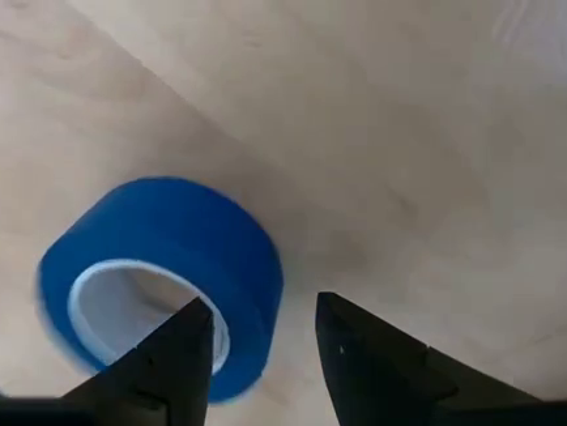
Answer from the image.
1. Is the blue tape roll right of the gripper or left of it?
Pretty sure it's left.
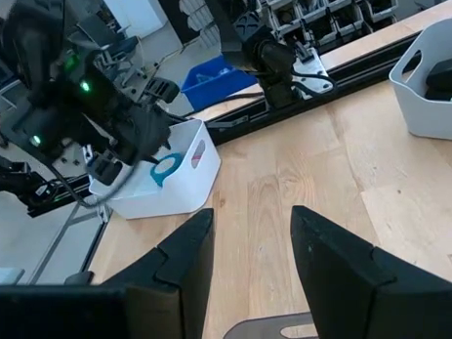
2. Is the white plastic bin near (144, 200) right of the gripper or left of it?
Pretty sure it's left.
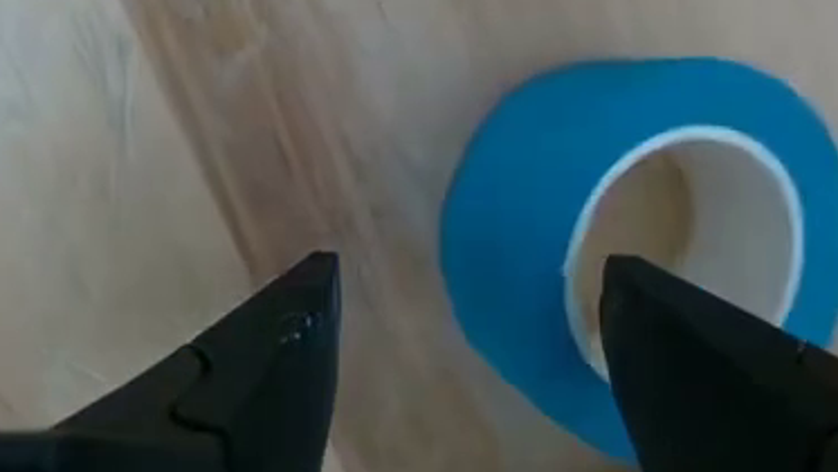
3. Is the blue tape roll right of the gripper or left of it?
Pretty sure it's right.
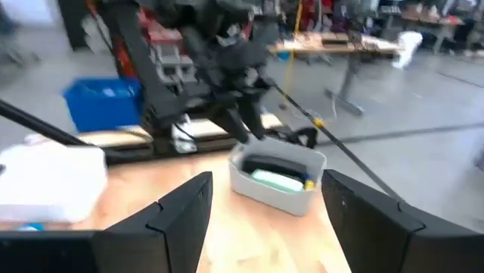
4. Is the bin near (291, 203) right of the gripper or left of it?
Pretty sure it's right.
